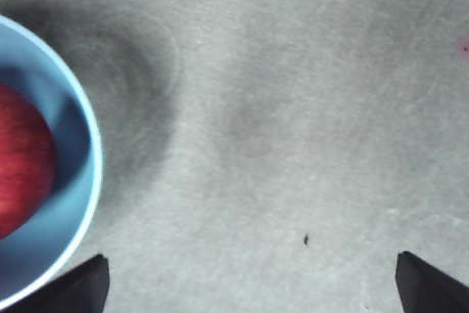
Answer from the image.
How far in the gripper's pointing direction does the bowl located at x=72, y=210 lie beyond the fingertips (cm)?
8.4 centimetres
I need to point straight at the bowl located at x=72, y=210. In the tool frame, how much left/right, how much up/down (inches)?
left by 3.3 inches, down by 1.1 inches
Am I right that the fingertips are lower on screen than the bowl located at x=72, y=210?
yes
